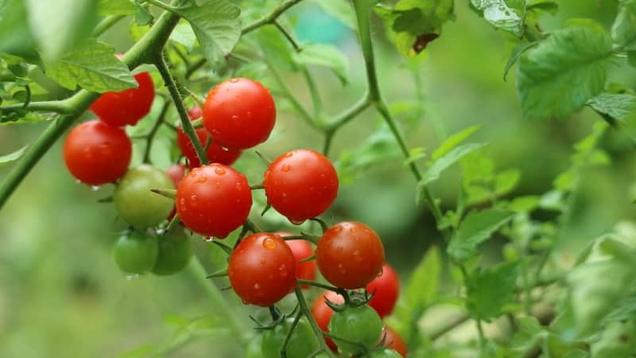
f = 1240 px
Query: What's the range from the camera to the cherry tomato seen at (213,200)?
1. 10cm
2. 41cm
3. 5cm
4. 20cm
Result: 2. 41cm
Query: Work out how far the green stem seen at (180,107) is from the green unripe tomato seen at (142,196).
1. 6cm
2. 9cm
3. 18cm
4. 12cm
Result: 1. 6cm
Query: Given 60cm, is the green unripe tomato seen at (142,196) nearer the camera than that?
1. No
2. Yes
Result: 2. Yes
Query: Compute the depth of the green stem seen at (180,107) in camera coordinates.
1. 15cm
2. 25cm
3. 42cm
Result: 3. 42cm
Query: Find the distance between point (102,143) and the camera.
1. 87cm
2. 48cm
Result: 2. 48cm
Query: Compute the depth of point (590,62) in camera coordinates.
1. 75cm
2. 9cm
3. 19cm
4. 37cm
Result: 4. 37cm
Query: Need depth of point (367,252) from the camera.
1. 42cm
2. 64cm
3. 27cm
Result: 1. 42cm
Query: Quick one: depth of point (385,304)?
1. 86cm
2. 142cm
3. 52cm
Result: 3. 52cm
